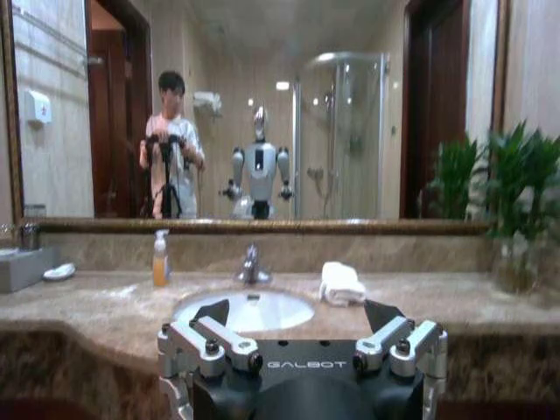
nearer the camera? the point at (542, 335) or the point at (458, 210)
Answer:
Going with the point at (542, 335).
how far between the point at (128, 65) and the point at (458, 210)
(in feet)
Answer:
About 8.1 ft.
Who's closer to the camera, the point at (110, 244) or the point at (184, 142)?
Answer:
The closer one is the point at (110, 244).
Checking: how far is the point at (124, 165) from my camera right now (feet)?
Answer:
That's 7.8 ft.
What's the z-distance of the point at (136, 74) from the camera (feet)?
Answer:
That's 7.7 ft.
Give me the range from the camera to the point at (128, 65). (in feet)
Answer:
About 7.6 ft.
What's the straight distance from the point at (542, 335) over to the point at (110, 244) (feet)?
Answer:
5.1 ft
